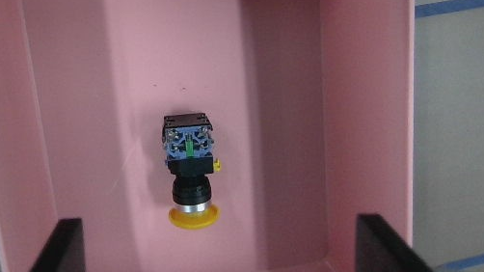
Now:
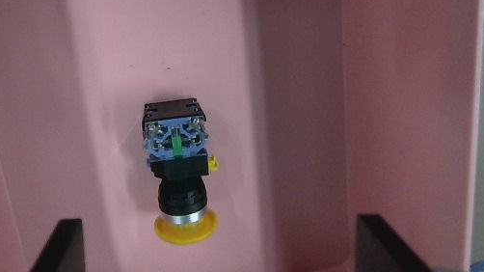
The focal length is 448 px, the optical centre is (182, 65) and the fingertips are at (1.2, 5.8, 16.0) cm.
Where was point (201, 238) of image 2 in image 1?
[206, 224]
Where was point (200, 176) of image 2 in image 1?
[206, 174]
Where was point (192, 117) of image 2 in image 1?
[202, 126]
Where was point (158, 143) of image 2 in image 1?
[175, 146]
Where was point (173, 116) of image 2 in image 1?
[187, 125]
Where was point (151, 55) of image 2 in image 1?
[171, 77]
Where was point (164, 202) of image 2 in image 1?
[177, 194]
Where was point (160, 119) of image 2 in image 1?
[177, 126]
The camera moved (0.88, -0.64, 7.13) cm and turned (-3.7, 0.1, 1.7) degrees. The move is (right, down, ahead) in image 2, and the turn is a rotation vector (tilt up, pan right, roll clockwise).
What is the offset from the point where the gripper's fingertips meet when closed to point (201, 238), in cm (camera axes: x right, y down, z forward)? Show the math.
Same point in image 1: (206, 224)
Lens distortion: small
Without the rotation = (206, 224) rotated by (3.7, -0.1, -1.7) degrees = (209, 191)
Shift in y = 191 - 238 = -47 px
Pixels from centre = 191 - 65 = 126 px
Depth = (focal length · move down - pixels from centre · move ahead) / shift = (448 · (-0.64) - 126 · 7.13) / (-47) = (-286.72 - 898.38) / (-47) = -1185.1 / (-47) = 25.2 cm
Right of the camera = (x - centre x) · depth / focal length = (201 - 182) · 25.2 / 448 = 1.1 cm
Down from the camera = (y - centre y) · depth / focal length = (238 - 65) · 25.2 / 448 = 9.7 cm
From the fingertips = (right, down, depth) - fingertips = (1.1, 9.7, 25.2) - (1.2, 5.8, 16.0) = (-0.1, 3.9, 9.2) cm
Between the fingers? no
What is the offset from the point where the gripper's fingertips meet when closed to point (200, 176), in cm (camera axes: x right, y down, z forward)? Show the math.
Same point in image 1: (206, 174)
Lens distortion: small
Without the rotation = (206, 174) rotated by (3.7, -0.1, -1.7) degrees = (208, 143)
Shift in y = 143 - 176 = -33 px
Pixels from centre = 143 - 65 = 78 px
Depth = (focal length · move down - pixels from centre · move ahead) / shift = (448 · (-0.64) - 78 · 7.13) / (-33) = (-286.72 - 556.14) / (-33) = -842.86 / (-33) = 25.5 cm
Right of the camera = (x - centre x) · depth / focal length = (200 - 182) · 25.5 / 448 = 1.0 cm
Down from the camera = (y - centre y) · depth / focal length = (176 - 65) · 25.5 / 448 = 6.3 cm
From the fingertips = (right, down, depth) - fingertips = (1.0, 6.3, 25.5) - (1.2, 5.8, 16.0) = (-0.2, 0.5, 9.5) cm
Between the fingers? no
